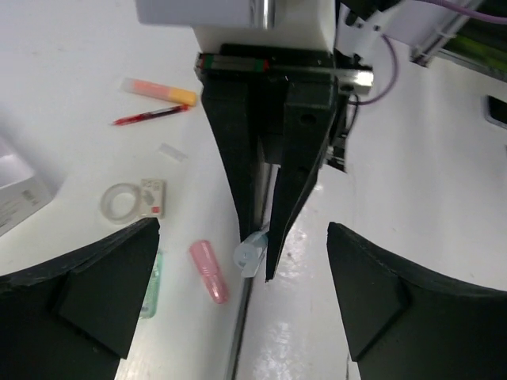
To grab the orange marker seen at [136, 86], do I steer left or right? Hmm, left.
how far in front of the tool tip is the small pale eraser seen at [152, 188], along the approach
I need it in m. 0.193 metres or so.
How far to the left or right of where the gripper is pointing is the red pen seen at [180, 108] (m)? It's 0.115 metres left.
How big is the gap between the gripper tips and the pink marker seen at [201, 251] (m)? The fingertips are 0.277 metres from the pink marker seen at [201, 251].
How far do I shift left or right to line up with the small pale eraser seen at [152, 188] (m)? That's 0.134 metres left.
